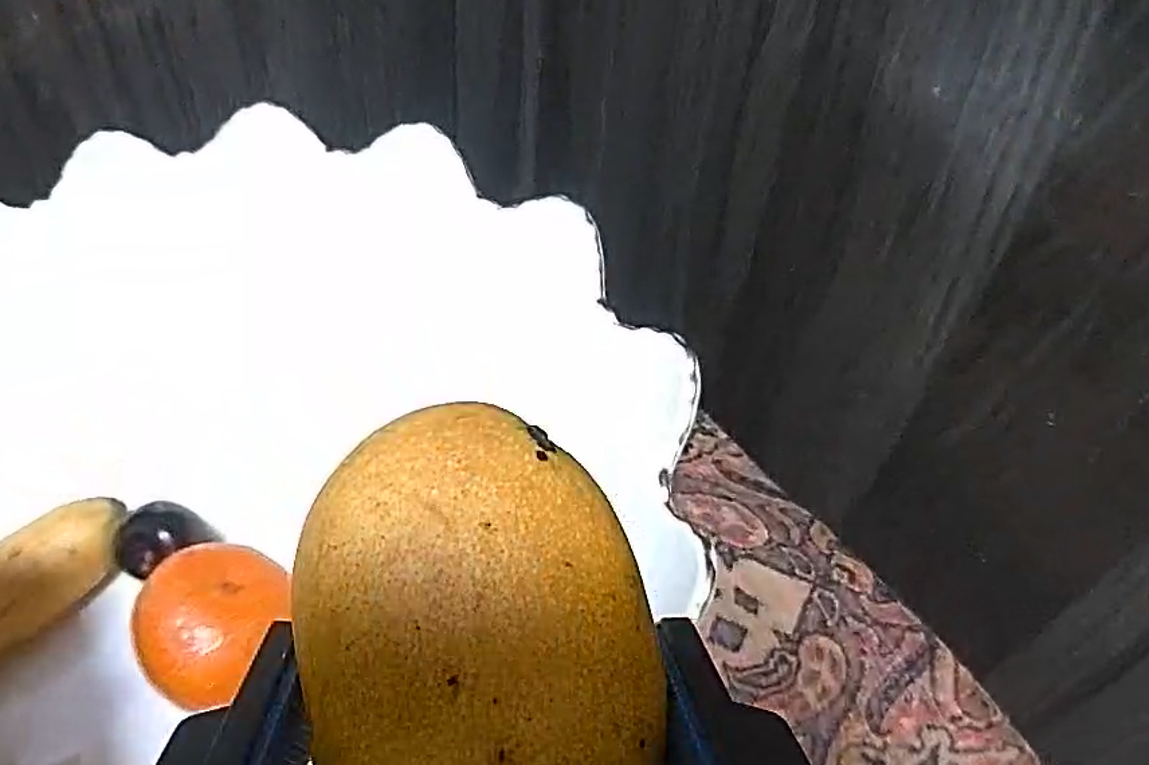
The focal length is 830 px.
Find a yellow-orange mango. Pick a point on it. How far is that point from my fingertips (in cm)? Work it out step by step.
Where the fingertips would meet: pixel (485, 648), depth ≈ 12.9 cm
Yellow-orange mango: pixel (478, 679), depth ≈ 9.0 cm
Ahead = object depth - fingertip depth = 9.0 - 12.9 = -3.9 cm
Right of the fingertips ≈ -0.1 cm
Down from the fingertips ≈ -0.7 cm
Total distance = sqrt(ahead^2 + right^2 + down^2) = sqrt((-3.9)^2 + (-0.1)^2 + (-0.7)^2) = 4.0 cm
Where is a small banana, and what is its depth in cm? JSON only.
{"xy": [31, 577], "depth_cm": 21.3}
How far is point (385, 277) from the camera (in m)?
0.27
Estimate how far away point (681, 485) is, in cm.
26.0
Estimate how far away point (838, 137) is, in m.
0.24
